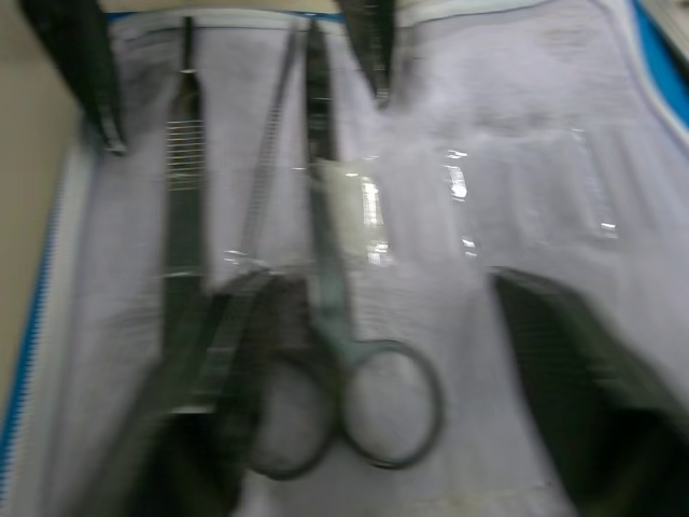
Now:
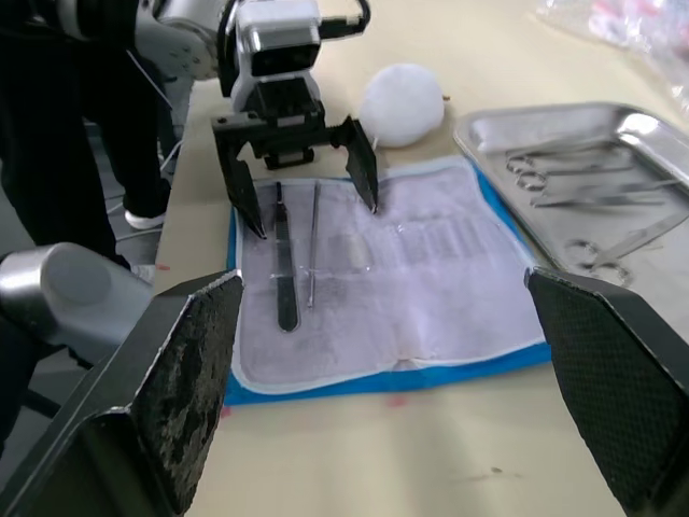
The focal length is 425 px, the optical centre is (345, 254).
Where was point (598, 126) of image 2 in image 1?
out of view
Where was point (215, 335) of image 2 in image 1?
on the gripper
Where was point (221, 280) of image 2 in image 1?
on the gripper
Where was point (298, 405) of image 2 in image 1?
out of view
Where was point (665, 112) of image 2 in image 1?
out of view
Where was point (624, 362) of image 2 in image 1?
on the gripper
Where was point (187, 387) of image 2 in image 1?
on the gripper
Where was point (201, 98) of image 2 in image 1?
out of view
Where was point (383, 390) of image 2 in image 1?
out of view
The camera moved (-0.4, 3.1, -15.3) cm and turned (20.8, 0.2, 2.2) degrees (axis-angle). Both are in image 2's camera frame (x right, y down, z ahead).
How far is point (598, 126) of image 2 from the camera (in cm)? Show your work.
In image 1: out of view, so can't triangulate
Depth by eye ≈ 37.2 cm
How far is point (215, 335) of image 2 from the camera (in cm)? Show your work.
In image 1: it moves with the camera, so can't triangulate
Depth by eye ≈ 8.1 cm
